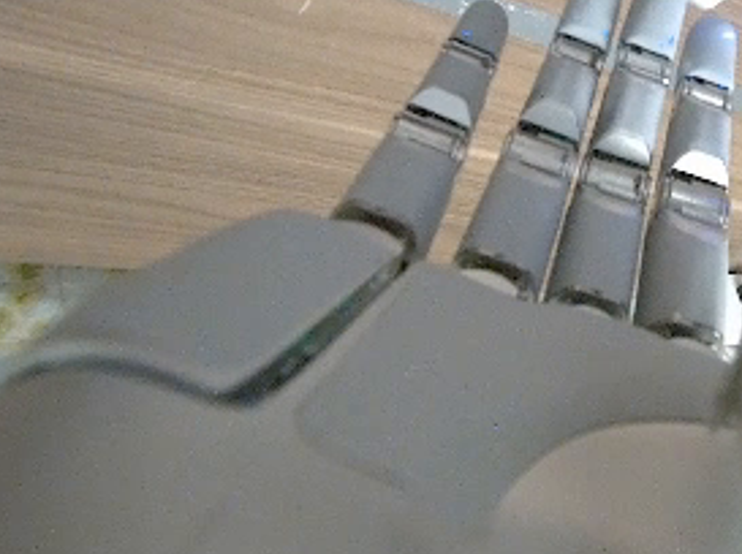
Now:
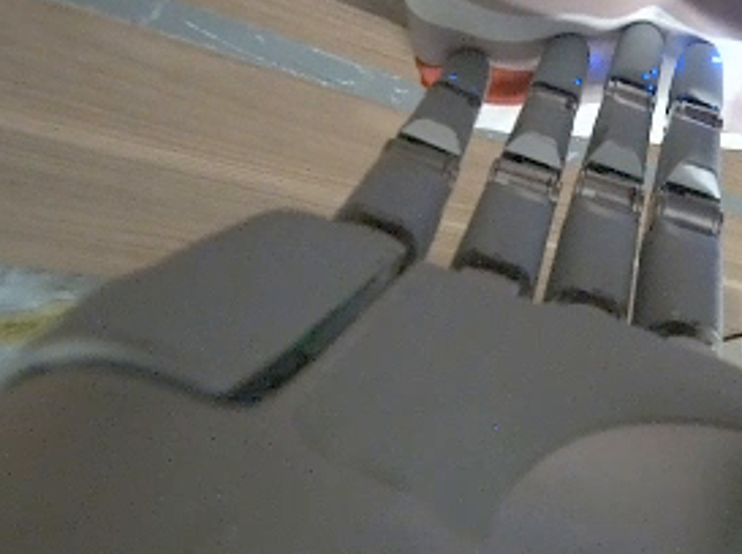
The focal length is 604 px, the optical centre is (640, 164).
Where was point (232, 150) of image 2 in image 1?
[96, 36]
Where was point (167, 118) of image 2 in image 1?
out of view
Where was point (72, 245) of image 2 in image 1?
out of view
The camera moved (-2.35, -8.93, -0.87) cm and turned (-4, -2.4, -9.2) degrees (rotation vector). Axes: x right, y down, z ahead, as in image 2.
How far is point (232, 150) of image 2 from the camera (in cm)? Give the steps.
In image 1: (96, 36)
Lens distortion: small, but non-square pixels can throw off triangulation
Estimated depth ≈ 24.6 cm
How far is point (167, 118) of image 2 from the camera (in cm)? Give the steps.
In image 1: out of view, so can't triangulate
Estimated depth ≈ 22.5 cm
